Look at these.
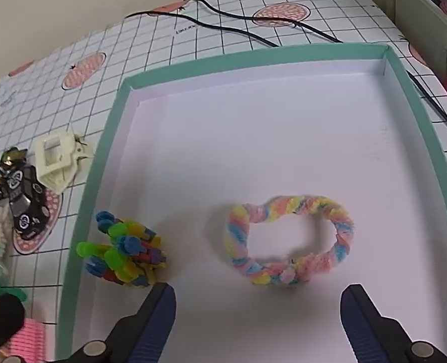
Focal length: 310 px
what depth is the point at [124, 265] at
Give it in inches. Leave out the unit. 6.0
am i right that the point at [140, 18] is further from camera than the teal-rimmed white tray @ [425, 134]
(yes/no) Yes
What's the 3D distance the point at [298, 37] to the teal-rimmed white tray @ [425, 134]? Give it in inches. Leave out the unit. 7.0
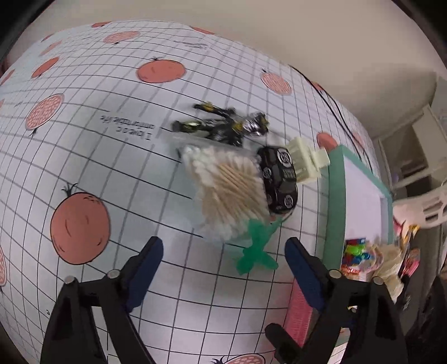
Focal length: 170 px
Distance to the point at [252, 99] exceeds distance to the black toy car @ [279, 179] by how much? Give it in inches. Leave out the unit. 2.3
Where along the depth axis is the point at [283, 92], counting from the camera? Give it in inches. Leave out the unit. 9.6
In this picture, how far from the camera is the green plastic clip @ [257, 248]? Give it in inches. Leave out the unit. 5.2
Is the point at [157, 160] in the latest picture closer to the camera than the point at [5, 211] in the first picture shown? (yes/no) Yes
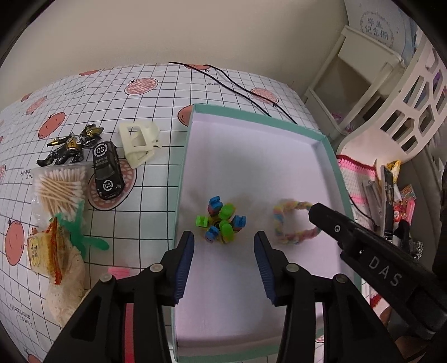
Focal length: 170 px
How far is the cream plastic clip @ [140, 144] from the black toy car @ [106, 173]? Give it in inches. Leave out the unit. 2.0
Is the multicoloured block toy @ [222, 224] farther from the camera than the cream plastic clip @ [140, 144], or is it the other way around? cream plastic clip
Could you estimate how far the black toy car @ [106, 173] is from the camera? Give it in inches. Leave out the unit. 5.8
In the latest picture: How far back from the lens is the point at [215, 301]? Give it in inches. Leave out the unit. 5.4
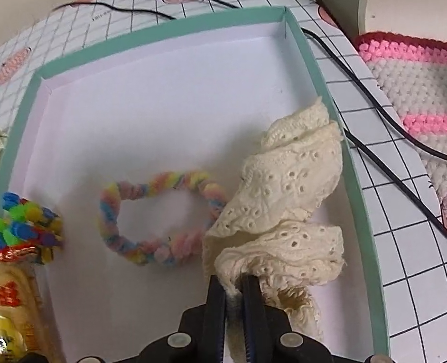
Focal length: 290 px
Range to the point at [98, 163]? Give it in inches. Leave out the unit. 7.4
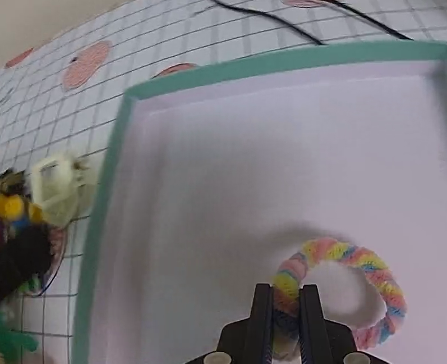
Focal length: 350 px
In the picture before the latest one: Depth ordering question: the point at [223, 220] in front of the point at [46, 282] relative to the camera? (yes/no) Yes
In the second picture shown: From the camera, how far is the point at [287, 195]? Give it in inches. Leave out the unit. 6.2
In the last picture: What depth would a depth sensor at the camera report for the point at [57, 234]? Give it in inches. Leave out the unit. 9.8
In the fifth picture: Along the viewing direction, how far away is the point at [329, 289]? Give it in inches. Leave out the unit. 6.3
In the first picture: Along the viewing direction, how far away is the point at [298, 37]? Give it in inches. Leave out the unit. 11.3
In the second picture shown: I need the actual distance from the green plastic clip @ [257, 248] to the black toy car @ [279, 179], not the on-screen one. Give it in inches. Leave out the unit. 2.6
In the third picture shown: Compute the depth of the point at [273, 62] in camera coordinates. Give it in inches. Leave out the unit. 14.6
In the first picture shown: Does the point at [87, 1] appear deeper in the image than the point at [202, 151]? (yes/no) Yes
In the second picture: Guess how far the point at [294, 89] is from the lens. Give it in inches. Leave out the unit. 10.5
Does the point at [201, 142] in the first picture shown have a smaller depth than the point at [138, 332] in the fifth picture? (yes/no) No
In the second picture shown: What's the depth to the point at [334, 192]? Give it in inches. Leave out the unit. 7.7
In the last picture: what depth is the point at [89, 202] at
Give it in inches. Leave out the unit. 9.8
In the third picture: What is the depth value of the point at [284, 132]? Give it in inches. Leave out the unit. 10.0
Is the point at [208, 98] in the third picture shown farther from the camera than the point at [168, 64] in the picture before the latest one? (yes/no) Yes
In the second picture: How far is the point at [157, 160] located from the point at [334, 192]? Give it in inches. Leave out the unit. 8.6
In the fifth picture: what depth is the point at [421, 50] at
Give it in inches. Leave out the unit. 7.2
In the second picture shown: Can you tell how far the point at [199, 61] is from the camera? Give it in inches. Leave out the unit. 8.1
